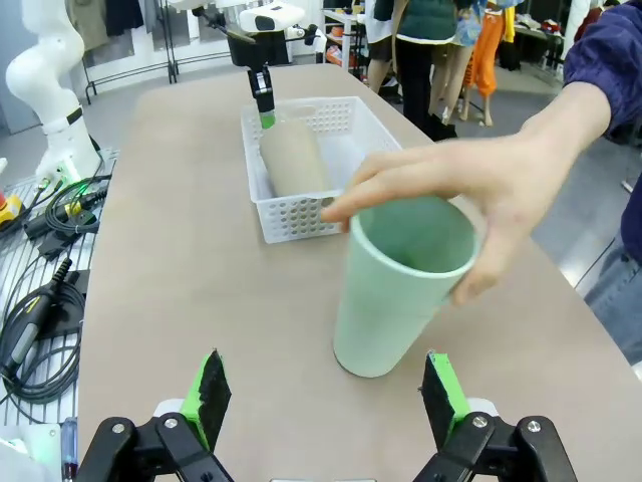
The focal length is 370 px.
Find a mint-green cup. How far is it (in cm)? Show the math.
Location: (413, 246)
Opposite edges: (345, 278), (448, 294)
Span in pixels = √((448 − 345)² + (294 − 278)²) = 104 px
Physical span ≈ 6.9 cm
Depth = focal length × physical span ÷ span in pixels = 370 × 6.9 ÷ 104 = 24.5 cm
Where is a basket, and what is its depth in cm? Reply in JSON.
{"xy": [348, 131], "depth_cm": 65.4}
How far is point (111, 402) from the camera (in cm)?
29.4
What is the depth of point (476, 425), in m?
0.087
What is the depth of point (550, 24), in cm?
369.3
